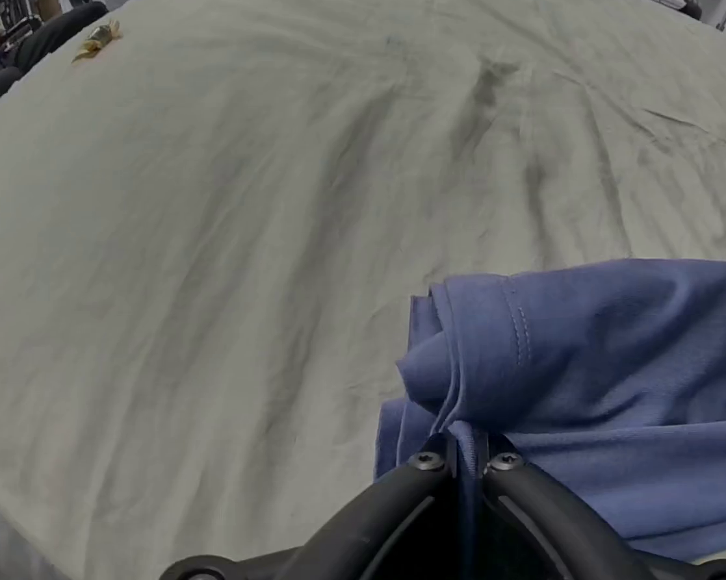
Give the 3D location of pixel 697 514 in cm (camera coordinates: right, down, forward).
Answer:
(11.0, 8.5, 7.6)

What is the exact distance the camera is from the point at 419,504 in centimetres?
7.4

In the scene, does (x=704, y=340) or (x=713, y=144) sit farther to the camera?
(x=713, y=144)

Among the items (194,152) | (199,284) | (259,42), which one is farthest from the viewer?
(259,42)

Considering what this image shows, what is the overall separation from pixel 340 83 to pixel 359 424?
21.8 cm

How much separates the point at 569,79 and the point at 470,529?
1.022 ft

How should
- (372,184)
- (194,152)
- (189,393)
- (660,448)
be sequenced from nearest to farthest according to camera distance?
(660,448) → (189,393) → (372,184) → (194,152)

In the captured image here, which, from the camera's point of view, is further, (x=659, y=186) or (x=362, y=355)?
(x=659, y=186)

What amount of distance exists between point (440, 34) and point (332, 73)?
0.396 feet

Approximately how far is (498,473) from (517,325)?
0.144 ft

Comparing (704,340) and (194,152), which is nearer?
(704,340)

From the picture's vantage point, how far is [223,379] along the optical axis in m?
0.130

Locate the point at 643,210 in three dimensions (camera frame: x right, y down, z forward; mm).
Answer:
(151, -45, 158)

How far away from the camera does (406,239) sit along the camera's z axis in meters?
0.156

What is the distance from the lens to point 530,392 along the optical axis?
10.3 cm

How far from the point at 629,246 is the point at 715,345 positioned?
0.068m

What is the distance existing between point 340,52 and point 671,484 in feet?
1.117

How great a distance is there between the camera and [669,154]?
185 millimetres

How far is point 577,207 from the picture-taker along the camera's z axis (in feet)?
0.529

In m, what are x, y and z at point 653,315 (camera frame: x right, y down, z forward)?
(0.098, 0.010, 0.099)

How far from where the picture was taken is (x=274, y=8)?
346 millimetres

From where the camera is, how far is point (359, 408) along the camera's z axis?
120 mm

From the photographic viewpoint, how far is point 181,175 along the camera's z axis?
193mm
